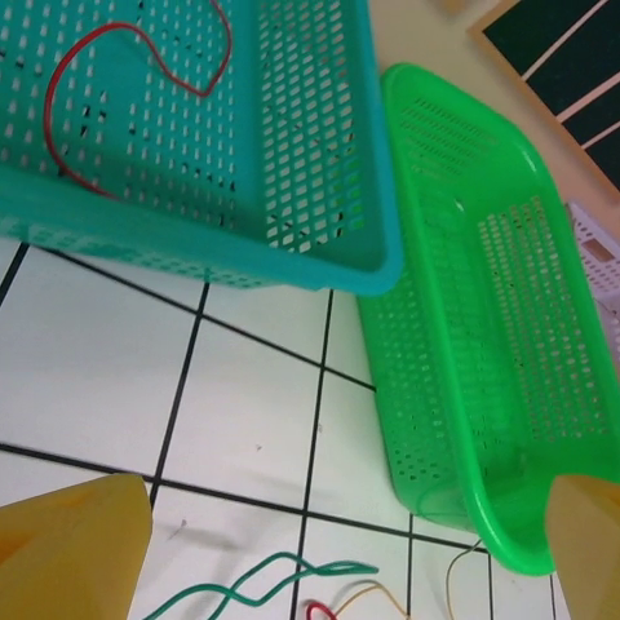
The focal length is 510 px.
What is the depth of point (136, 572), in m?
0.09
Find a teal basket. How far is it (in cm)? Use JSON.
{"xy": [256, 184], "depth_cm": 36.9}
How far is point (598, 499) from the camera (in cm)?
7.9
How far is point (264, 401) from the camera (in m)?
0.33
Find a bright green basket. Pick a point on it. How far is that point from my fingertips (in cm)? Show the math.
Where the fingertips would meet: pixel (348, 498), depth ~ 9.4 cm
Bright green basket: pixel (500, 397), depth ~ 51.0 cm
Ahead = object depth - fingertip depth = 51.0 - 9.4 = 41.6 cm
Right of the fingertips ~ 15.8 cm
Down from the fingertips ~ 5.0 cm
Distance = sqrt(ahead**2 + right**2 + down**2) = sqrt(41.6**2 + 15.8**2 + 5.0**2) = 44.8 cm
